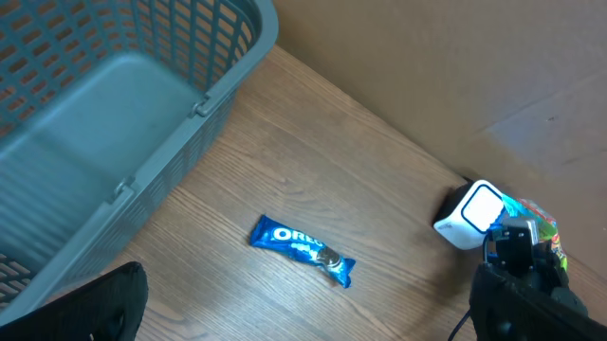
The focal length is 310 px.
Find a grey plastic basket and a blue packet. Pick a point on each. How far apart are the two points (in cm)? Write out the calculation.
Grey plastic basket: at (125, 70), depth ≈ 54.8 cm
Blue packet: at (275, 237), depth ≈ 51.5 cm
Gap across the image ≈ 39.9 cm
Depth gap = 54.8 - 51.5 = 3.3 cm
Straight-line distance = sqrt(gap across the image^2 + depth gap^2) = sqrt(39.9^2 + 3.3^2) = 40.0 cm
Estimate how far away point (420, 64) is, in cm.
55.7
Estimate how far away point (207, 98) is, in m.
0.291
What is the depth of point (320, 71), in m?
0.686
